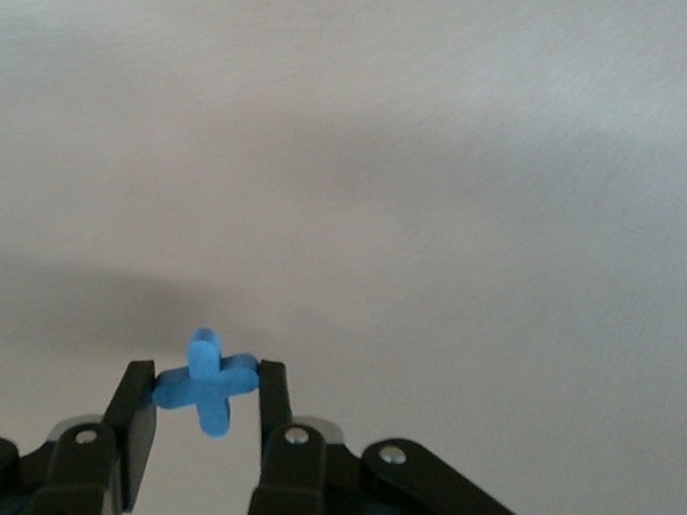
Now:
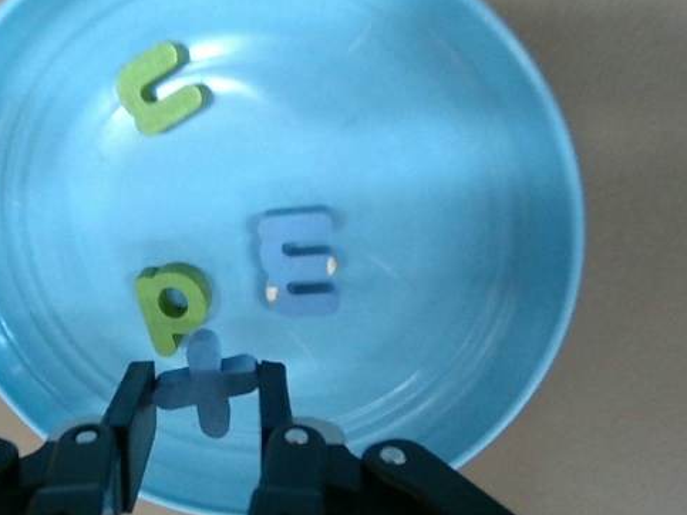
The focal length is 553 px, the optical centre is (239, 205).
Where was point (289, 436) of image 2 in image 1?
on the gripper
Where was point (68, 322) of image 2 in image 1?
out of view
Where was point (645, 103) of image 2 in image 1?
out of view
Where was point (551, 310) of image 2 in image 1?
out of view
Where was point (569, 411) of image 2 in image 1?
out of view
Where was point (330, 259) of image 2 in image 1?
out of view
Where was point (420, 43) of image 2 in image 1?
out of view
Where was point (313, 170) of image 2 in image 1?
out of view
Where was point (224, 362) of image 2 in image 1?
moved
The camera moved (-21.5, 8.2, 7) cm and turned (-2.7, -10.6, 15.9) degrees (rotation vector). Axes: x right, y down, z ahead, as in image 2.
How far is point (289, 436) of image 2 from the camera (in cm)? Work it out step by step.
Same point in image 1: it moves with the camera, so can't triangulate
Estimated depth ≈ 11.8 cm
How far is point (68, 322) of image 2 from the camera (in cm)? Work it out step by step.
Same point in image 1: out of view, so can't triangulate
Estimated depth ≈ 20.6 cm
